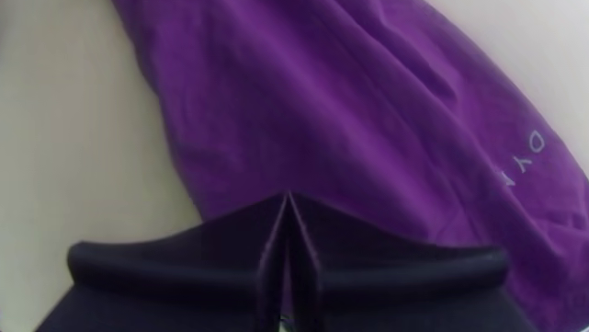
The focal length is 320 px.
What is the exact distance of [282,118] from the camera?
0.146m

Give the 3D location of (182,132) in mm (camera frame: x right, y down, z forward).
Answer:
(-56, -16, 151)

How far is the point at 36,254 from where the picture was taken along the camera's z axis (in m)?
0.204

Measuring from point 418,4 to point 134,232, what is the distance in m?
0.230

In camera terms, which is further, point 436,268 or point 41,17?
point 41,17

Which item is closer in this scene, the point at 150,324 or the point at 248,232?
the point at 150,324

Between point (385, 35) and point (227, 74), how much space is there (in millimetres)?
86

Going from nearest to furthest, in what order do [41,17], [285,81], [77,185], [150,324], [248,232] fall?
[150,324], [248,232], [285,81], [77,185], [41,17]

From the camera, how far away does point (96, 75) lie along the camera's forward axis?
0.213m

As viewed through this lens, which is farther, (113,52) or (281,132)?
(113,52)

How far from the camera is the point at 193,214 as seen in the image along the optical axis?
17.8cm

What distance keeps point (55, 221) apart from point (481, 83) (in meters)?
0.318

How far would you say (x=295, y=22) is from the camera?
0.510ft

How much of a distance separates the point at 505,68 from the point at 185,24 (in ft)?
0.624

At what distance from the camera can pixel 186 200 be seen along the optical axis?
180 mm

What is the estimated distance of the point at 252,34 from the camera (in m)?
0.148

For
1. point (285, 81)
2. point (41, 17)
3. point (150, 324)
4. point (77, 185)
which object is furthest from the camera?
point (41, 17)

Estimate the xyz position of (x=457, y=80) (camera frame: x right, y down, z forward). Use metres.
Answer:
(0.091, -0.044, 0.154)

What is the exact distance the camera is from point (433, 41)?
0.159 metres

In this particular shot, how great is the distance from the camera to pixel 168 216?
0.181 meters

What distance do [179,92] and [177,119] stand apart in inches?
0.56

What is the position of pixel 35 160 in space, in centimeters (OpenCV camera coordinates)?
(-23.7, 0.6, 21.8)

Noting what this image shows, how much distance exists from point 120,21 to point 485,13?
280mm
